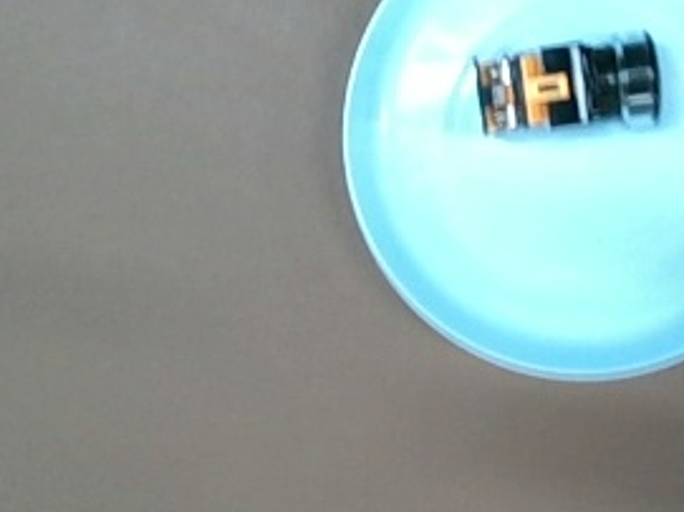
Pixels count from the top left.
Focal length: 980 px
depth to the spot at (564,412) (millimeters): 394
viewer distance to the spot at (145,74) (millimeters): 414
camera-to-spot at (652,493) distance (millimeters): 389
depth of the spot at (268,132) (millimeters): 406
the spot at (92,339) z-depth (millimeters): 432
